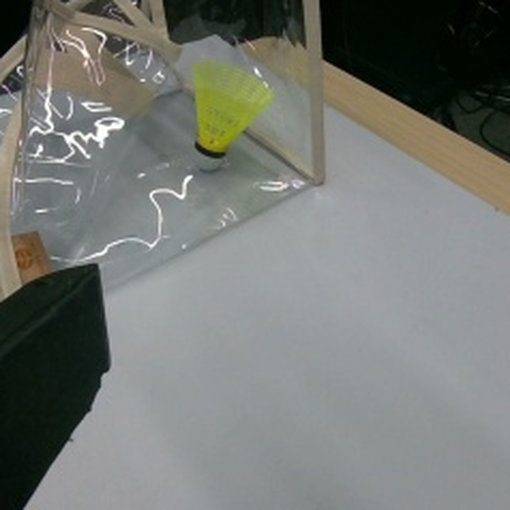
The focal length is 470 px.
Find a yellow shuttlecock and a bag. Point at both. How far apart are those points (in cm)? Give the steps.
Yellow shuttlecock: at (232, 91), depth ≈ 35.7 cm
Bag: at (127, 67), depth ≈ 33.3 cm
Offset in the image plane ≈ 7.3 cm
Depth offset = 35.7 − 33.3 = 2.4 cm
Straight-line distance = √(offset in the image plane² + depth offset²) = √(7.3² + 2.4²) = 7.7 cm
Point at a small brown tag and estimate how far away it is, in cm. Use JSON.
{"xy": [33, 262], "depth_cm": 28.6}
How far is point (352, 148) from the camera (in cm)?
42.7
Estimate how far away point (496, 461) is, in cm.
24.3
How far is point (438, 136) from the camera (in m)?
0.49
